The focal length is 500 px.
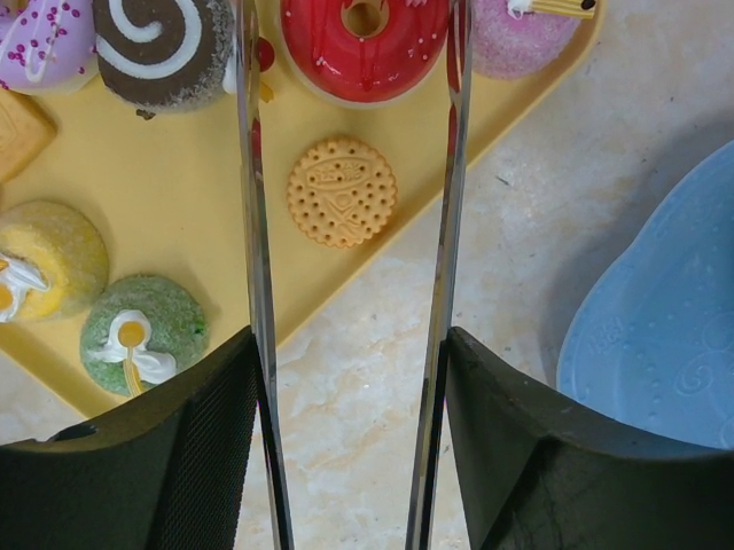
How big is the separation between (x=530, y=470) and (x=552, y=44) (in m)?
0.17

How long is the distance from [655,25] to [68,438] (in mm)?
262

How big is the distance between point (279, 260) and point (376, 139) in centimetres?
7.2

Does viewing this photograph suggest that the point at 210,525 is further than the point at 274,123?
No

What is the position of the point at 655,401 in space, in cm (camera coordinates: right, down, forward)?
(15.1, 6.7, 26.3)

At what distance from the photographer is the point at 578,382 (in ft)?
0.81

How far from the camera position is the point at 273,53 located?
208mm

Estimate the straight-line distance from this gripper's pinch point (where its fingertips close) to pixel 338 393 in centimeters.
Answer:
11.6

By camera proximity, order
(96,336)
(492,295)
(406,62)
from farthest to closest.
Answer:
(492,295)
(96,336)
(406,62)

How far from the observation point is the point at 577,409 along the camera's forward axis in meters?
0.09

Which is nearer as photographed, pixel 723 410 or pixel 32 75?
pixel 32 75

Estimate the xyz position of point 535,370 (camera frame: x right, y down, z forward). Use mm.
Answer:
(87, 50, 259)

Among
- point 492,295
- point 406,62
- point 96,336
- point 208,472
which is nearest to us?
point 208,472

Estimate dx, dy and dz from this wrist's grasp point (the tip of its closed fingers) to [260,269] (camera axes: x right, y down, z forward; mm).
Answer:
(-45, -22, 81)

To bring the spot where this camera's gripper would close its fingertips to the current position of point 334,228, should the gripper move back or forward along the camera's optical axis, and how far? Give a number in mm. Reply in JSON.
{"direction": "forward", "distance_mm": 72}

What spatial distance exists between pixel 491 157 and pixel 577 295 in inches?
3.24

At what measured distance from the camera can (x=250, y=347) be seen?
127mm

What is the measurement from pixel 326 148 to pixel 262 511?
200mm

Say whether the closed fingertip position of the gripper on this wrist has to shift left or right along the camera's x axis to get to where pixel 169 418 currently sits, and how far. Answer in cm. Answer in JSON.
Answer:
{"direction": "left", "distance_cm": 2.7}

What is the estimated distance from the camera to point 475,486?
0.364 feet

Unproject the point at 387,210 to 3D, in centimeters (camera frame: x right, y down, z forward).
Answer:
(0.9, -2.9, 22.0)

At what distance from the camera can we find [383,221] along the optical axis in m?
0.22

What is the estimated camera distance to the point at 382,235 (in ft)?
0.76

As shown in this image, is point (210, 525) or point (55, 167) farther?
point (55, 167)

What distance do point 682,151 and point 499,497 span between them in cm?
21.1

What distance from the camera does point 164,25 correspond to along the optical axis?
0.18 m

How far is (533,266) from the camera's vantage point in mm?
245
